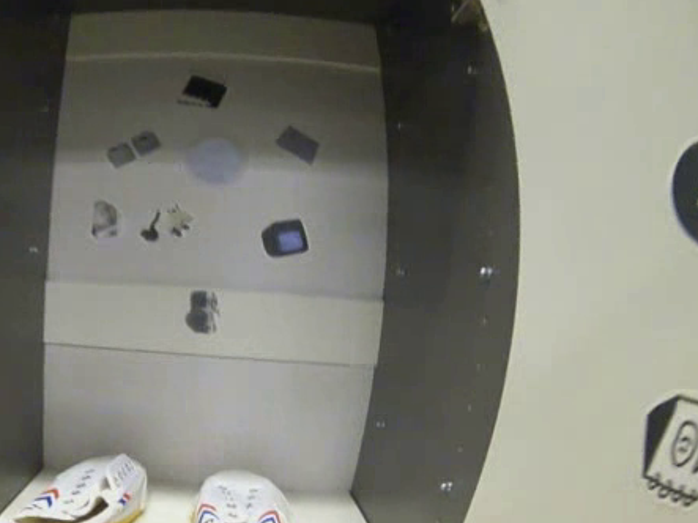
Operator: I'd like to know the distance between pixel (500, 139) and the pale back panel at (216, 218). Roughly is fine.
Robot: About 30 cm
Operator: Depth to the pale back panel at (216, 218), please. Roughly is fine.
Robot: About 49 cm
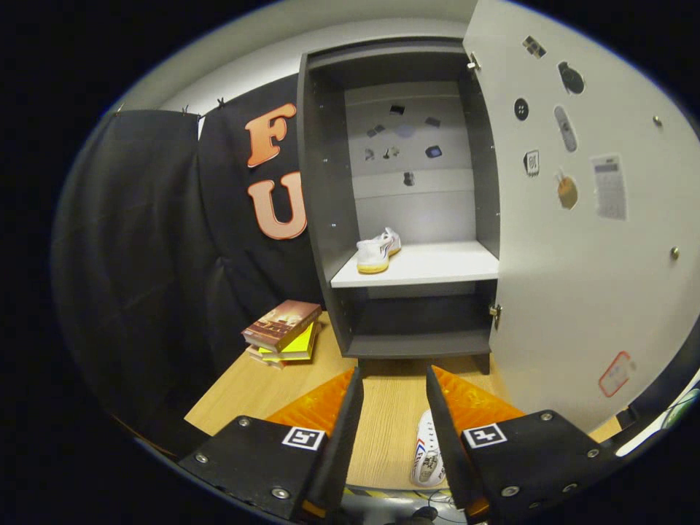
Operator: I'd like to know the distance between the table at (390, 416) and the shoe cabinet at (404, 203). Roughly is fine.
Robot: About 60 cm
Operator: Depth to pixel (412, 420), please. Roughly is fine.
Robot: About 37 cm
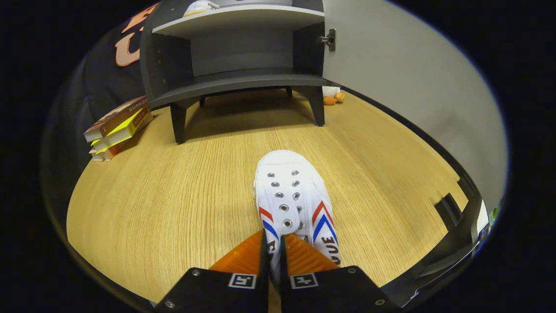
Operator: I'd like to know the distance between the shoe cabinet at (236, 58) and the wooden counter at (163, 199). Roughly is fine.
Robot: About 47 cm
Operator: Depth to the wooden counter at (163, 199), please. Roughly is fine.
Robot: About 18 cm
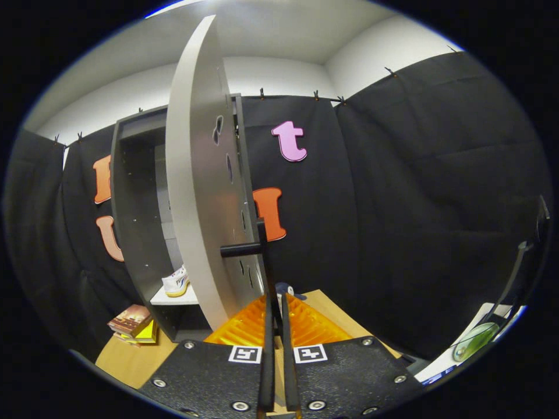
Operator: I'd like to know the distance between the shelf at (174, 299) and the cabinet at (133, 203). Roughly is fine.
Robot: About 34 cm
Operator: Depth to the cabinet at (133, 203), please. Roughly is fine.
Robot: About 45 cm
